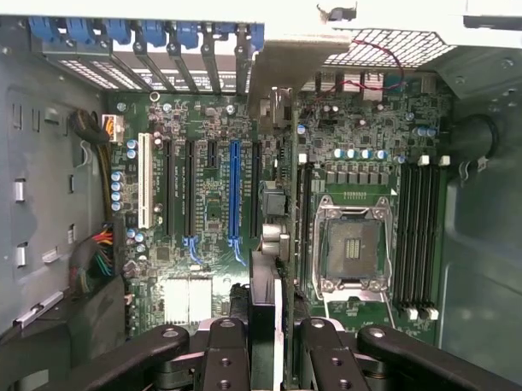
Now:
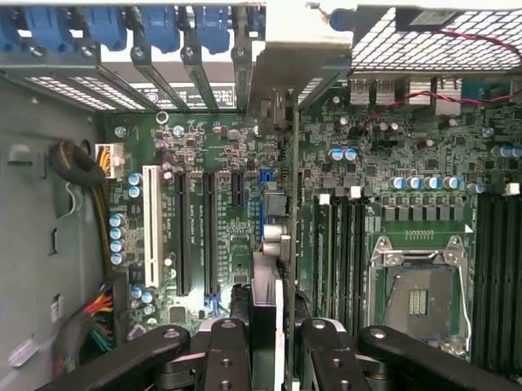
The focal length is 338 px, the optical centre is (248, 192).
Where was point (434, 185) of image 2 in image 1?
[366, 156]
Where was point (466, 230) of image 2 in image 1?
[392, 193]
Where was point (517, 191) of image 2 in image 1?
[427, 162]
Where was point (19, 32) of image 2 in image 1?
[59, 29]
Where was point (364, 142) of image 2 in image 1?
[312, 121]
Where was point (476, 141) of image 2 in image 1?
[400, 123]
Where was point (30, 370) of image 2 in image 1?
[55, 270]
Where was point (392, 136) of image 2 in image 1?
[335, 116]
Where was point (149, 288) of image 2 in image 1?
[141, 231]
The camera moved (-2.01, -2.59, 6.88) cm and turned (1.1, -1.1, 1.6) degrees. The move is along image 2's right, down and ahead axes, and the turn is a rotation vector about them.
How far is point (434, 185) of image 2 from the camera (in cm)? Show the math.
Match in image 1: (366, 156)
Lens distortion: small
Without the rotation = (366, 156) rotated by (-1.1, 1.1, -1.6) degrees = (372, 159)
Parallax in x = 372 - 434 = -62 px
Pixels from centre = 372 - 248 = 124 px
Depth = (focal length * move right - pixels from centre * move ahead) / parallax = (338 * (-2.01) - 124 * 6.88) / (-62) = (-679.38 - 853.12) / (-62) = -1532.5 / (-62) = 24.7 cm
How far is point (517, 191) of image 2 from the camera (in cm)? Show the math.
Match in image 1: (427, 162)
Lens distortion: small
Without the rotation = (427, 162) rotated by (-1.1, 1.1, -1.6) degrees = (434, 163)
Parallax in x = 434 - 517 = -83 px
Pixels from centre = 434 - 248 = 186 px
Depth = (focal length * move right - pixels from centre * move ahead) / parallax = (338 * (-2.01) - 186 * 6.88) / (-83) = (-679.38 - 1279.68) / (-83) = -1959.06 / (-83) = 23.6 cm
